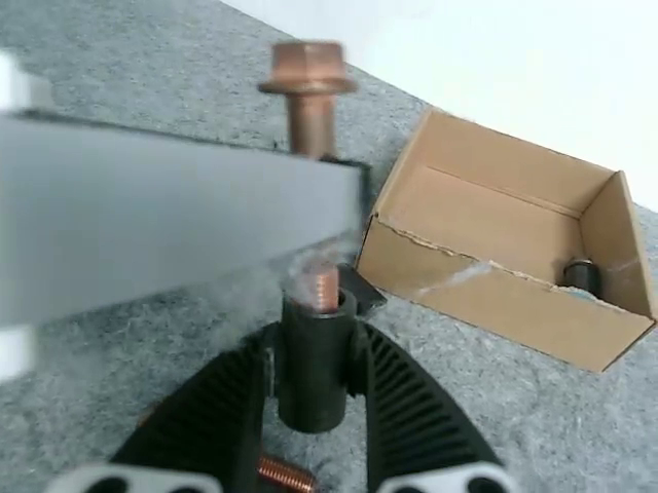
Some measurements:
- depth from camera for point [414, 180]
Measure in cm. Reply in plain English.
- Looking through the camera, point [414, 180] is about 36.7 centimeters away.
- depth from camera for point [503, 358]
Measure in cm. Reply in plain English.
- Looking through the camera, point [503, 358] is about 25.5 centimeters away.
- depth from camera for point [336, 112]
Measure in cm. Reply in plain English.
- Looking through the camera, point [336, 112] is about 44.1 centimeters away.
